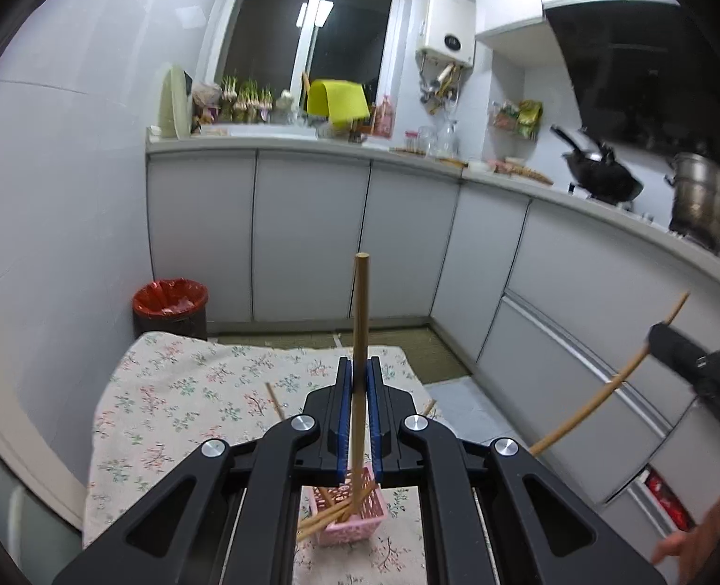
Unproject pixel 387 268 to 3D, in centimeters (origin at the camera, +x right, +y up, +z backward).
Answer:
(11.0, 9.7, -116.3)

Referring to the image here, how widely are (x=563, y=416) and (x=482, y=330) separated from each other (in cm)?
44.8

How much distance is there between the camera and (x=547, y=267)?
2.365ft

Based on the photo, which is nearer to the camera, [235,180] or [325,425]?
[325,425]

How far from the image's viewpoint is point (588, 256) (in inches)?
22.72

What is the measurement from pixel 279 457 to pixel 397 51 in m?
1.91

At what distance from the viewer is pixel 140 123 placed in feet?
1.87

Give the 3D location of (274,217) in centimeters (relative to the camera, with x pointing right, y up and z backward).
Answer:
(-29.0, 25.6, -93.4)

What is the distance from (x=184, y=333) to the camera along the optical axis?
28.44 inches

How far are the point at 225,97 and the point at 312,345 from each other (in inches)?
50.85

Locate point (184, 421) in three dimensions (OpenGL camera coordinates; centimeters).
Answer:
(-28.6, -20.9, -37.3)

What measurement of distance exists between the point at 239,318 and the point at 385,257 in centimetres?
62.1

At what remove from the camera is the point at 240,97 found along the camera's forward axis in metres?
1.13

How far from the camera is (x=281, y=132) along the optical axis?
128.1 centimetres

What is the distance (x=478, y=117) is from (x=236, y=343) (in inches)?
63.52

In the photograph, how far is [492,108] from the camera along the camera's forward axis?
1.18m

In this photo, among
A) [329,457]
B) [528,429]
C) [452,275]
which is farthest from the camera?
[452,275]

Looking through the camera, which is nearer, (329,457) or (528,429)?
(329,457)

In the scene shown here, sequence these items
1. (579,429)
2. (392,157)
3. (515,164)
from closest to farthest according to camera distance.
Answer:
(579,429) → (392,157) → (515,164)

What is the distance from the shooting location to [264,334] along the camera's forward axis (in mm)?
1124

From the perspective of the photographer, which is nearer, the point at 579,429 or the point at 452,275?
the point at 579,429

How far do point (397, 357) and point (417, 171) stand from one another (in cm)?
72.4

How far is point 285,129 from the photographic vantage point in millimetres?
1284
